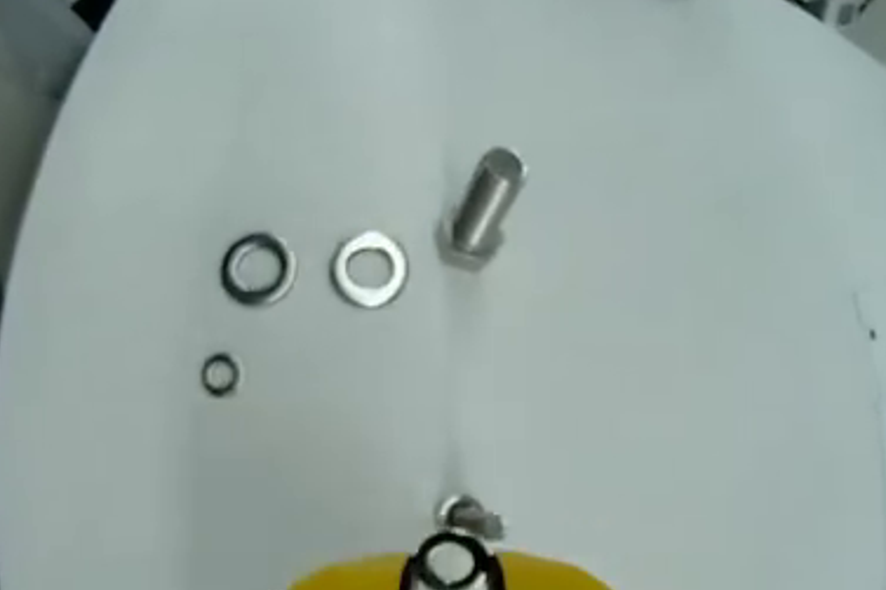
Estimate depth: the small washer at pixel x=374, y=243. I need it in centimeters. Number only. 23.0
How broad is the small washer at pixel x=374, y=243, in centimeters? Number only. 3.6
